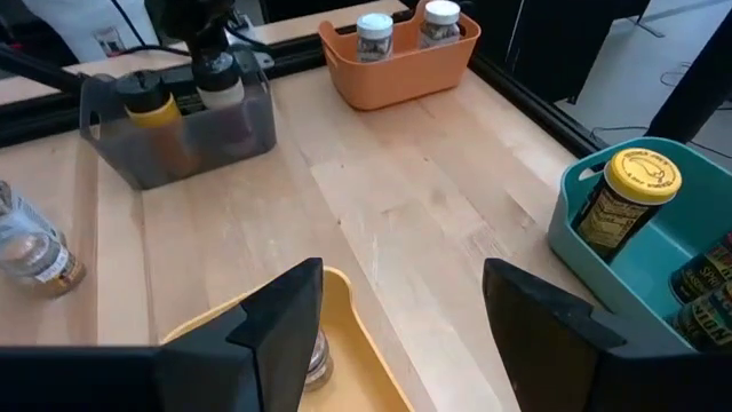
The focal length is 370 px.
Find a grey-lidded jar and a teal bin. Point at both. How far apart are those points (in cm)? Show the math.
Grey-lidded jar: at (374, 24), depth: about 44.9 cm
Teal bin: at (692, 221), depth: about 34.9 cm
Gap in the image plane: about 38.1 cm
Depth gap = 44.9 - 34.9 = 10.0 cm
Straight-line distance = sqrt(gap in the image plane^2 + depth gap^2) = sqrt(38.1^2 + 10.0^2) = 39.4 cm
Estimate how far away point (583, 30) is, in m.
1.61
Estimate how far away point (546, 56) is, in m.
1.62
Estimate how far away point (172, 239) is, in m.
0.38
